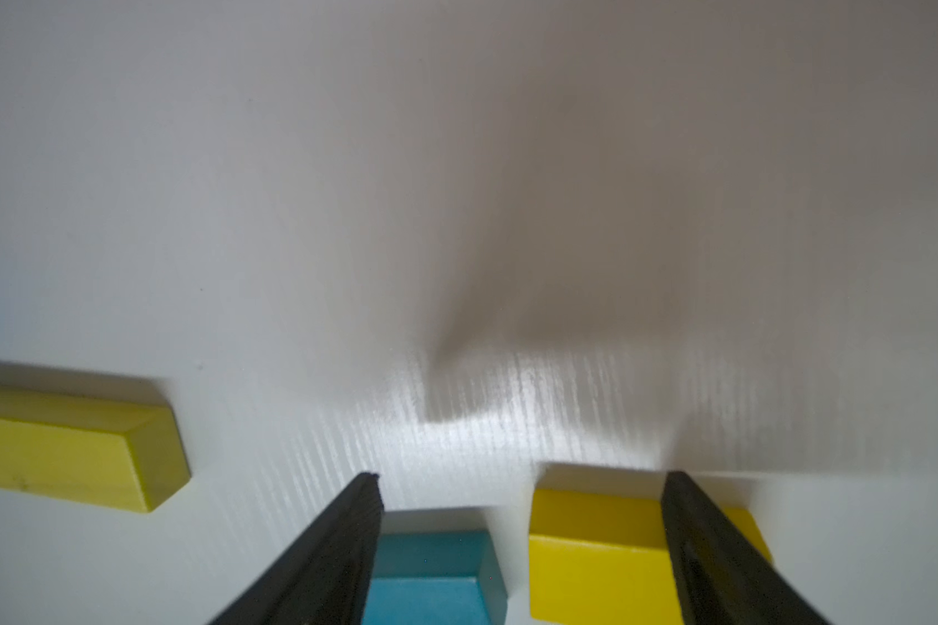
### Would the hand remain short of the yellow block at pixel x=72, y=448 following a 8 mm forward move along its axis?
Yes

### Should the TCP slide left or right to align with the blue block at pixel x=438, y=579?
That's left.

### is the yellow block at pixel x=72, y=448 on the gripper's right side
No

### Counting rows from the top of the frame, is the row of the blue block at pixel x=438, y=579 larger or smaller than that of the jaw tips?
The row number is larger for the blue block at pixel x=438, y=579.

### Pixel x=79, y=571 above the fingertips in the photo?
No.

